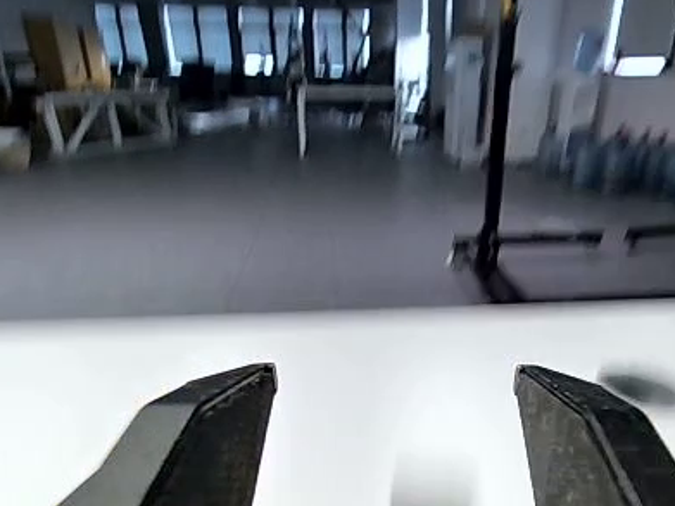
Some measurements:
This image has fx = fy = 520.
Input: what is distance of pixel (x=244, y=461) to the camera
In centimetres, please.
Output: Approximately 8.0 cm
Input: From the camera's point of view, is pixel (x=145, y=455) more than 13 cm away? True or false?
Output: False
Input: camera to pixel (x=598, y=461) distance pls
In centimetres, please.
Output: Approximately 5.7 cm
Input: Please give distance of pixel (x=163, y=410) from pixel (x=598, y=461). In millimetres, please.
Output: Approximately 55 mm
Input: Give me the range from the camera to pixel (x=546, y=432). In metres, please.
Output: Approximately 0.073 m
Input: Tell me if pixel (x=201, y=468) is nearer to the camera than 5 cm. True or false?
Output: False
